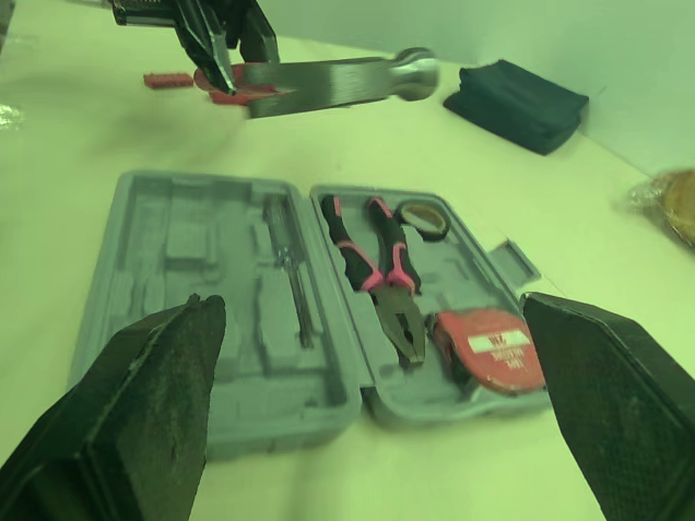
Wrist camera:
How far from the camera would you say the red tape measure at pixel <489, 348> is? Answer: It's 9.2 inches away.
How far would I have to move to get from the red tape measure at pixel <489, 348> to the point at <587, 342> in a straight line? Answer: Straight line: 6.6 inches.
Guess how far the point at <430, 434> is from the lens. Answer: It's roughly 8.2 inches from the lens.
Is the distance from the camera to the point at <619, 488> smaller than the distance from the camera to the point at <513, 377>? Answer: yep
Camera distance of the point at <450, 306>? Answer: Roughly 10.5 inches.
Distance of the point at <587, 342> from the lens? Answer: The point at <587, 342> sits about 3.0 inches away.
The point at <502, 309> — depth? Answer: It's 10.9 inches away.
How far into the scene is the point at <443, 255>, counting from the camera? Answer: Looks like 12.4 inches.
